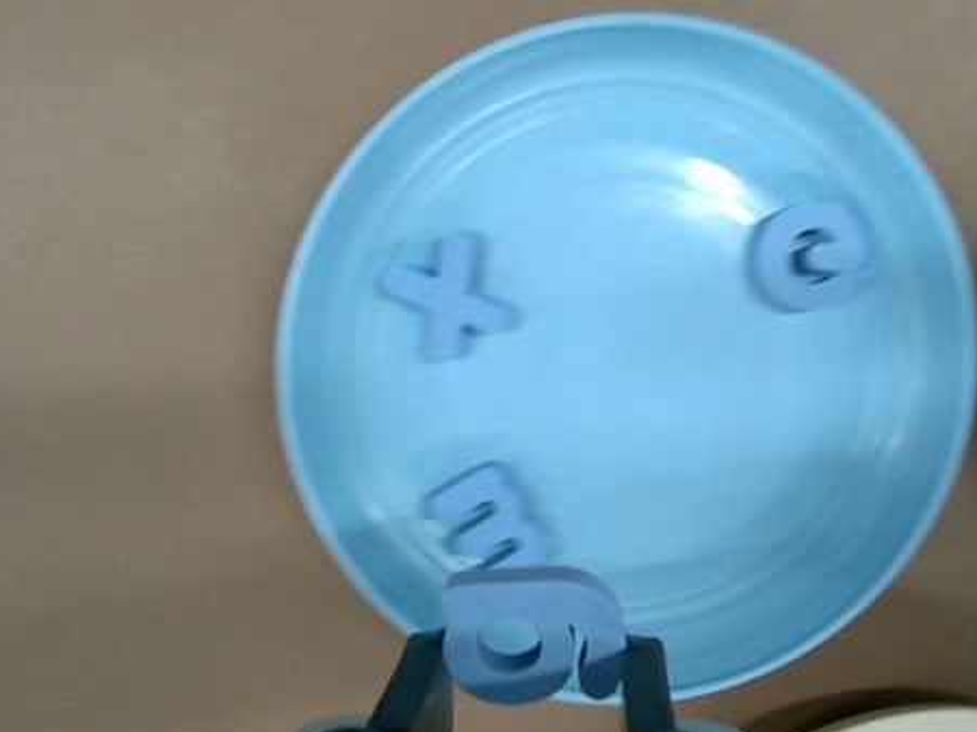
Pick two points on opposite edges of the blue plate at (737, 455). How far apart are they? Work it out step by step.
Actual size: about 19.3 cm
Edge pixels: (295, 261), (969, 424)
Apparent size = sqrt((969 - 295)^2 + (424 - 261)^2) = 693 px
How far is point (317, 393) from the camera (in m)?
0.236
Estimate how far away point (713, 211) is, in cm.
24.9
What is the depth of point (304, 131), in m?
0.242
